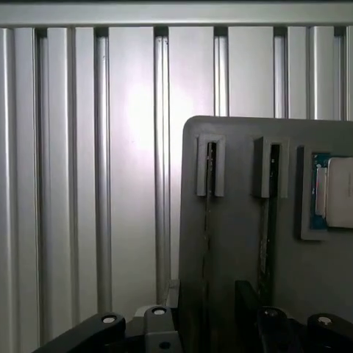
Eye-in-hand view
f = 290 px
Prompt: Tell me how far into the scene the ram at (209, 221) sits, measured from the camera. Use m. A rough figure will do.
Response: 0.18 m

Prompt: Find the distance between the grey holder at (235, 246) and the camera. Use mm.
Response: 183 mm

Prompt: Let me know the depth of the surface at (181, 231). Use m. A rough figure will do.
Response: 0.19 m

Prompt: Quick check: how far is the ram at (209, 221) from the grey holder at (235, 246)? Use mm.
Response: 24 mm

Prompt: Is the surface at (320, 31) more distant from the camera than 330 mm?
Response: no

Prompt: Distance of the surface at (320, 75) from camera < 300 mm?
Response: yes

